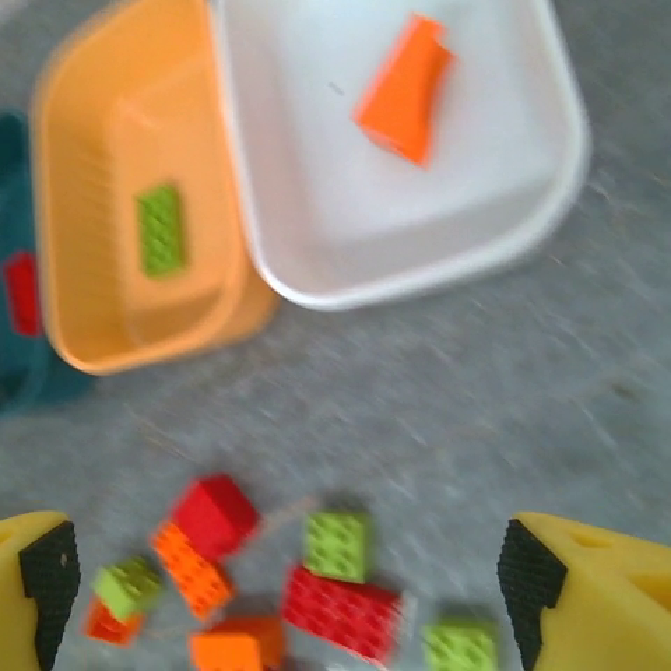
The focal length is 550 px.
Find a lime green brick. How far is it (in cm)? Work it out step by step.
Position in the image: (337, 537)
Edges: (337, 512), (337, 579)
Span in the image = 579 − 512 = 67 px
Actual span ≈ 3.5 cm
Depth = focal length × actual span ÷ span in the image = 550 × 3.5 ÷ 67 = 28.7 cm
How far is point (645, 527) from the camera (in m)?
0.245
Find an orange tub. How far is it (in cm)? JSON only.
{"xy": [129, 119], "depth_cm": 43.5}
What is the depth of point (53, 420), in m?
0.454
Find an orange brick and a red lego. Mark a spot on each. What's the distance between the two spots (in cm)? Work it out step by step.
Orange brick: at (243, 643), depth ≈ 30.5 cm
Red lego: at (215, 516), depth ≈ 32.4 cm
Gap across the image ≈ 6.8 cm
Depth gap = 32.4 − 30.5 = 1.9 cm
Straight-line distance = √(gap across the image² + depth gap²) = √(6.8² + 1.9²) = 7.1 cm
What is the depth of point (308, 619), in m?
0.300
